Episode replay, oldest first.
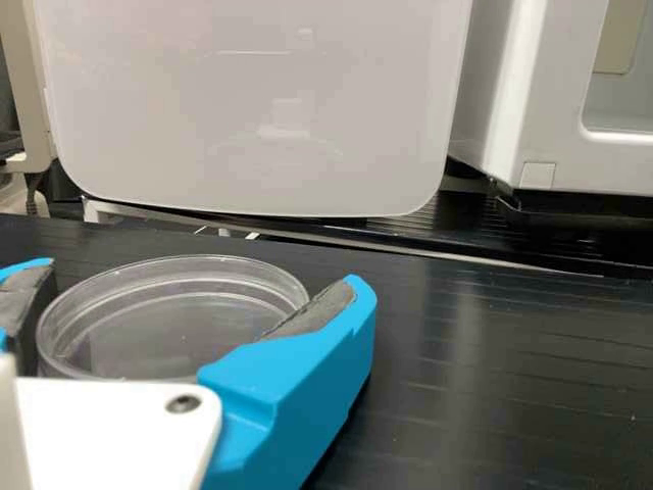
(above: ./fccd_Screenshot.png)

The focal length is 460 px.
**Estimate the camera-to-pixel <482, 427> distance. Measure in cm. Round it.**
15

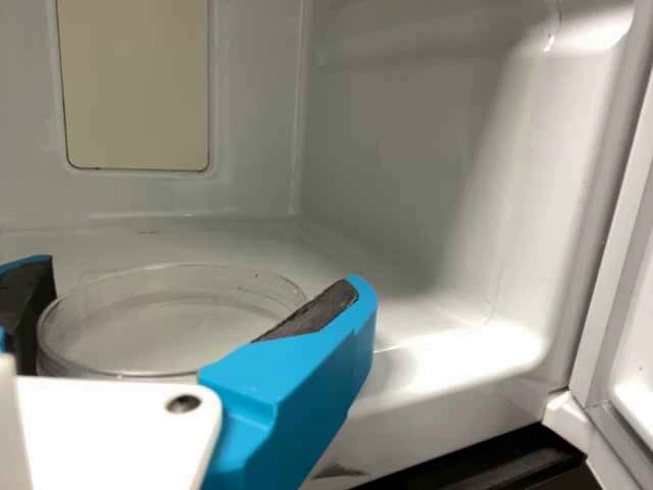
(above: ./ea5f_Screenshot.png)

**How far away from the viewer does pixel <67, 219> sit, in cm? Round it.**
35

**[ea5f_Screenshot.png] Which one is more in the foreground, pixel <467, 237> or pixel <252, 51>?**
pixel <467, 237>

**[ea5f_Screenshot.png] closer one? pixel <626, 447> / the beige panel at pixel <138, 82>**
pixel <626, 447>

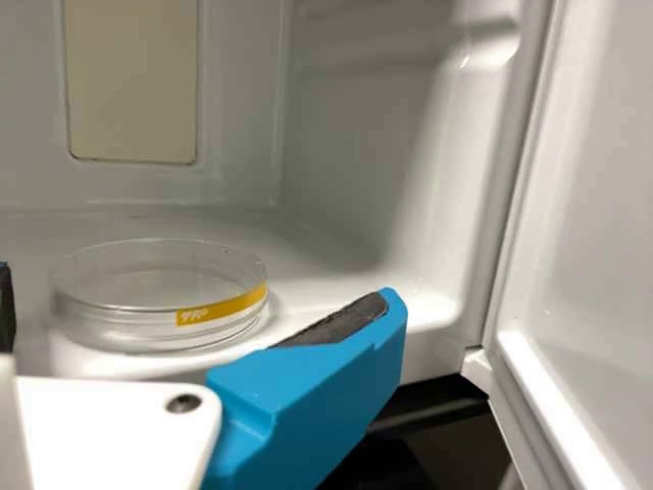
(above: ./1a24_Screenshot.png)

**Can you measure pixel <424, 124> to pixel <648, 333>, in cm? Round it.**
16

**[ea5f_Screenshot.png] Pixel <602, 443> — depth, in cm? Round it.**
18

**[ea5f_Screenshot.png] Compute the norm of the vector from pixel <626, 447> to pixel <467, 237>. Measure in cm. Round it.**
11

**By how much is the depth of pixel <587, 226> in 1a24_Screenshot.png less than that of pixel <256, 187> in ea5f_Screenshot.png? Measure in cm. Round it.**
21

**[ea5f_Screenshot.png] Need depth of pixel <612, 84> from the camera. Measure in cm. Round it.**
17

